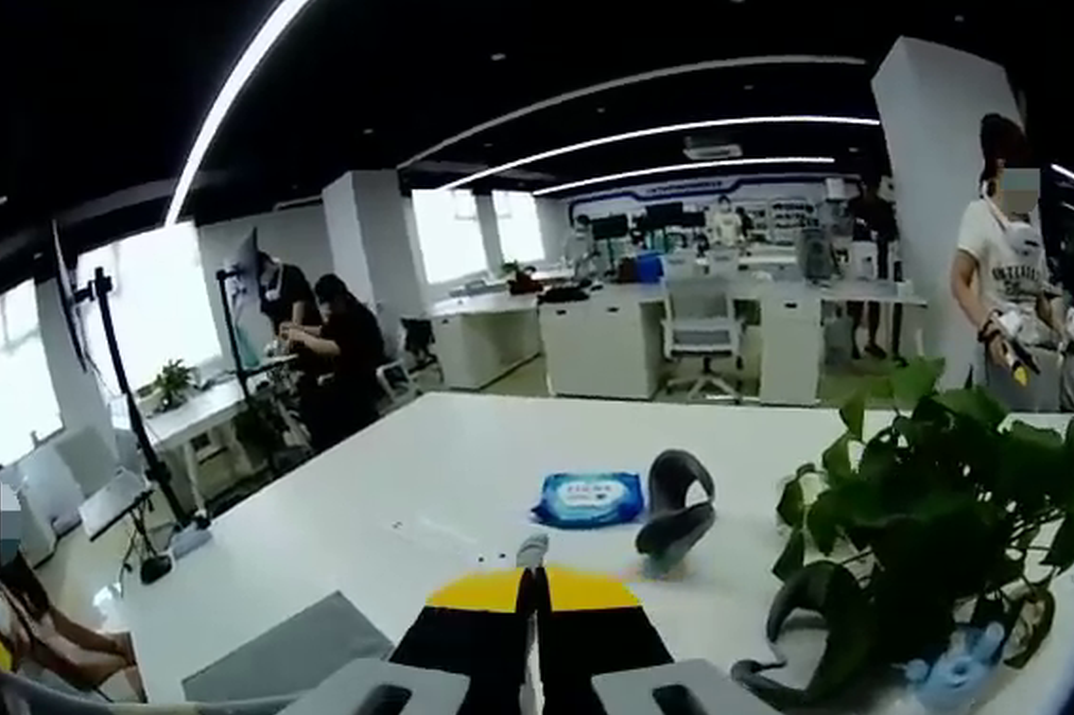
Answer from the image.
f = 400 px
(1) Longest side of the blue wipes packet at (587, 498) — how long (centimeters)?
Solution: 17.0 cm
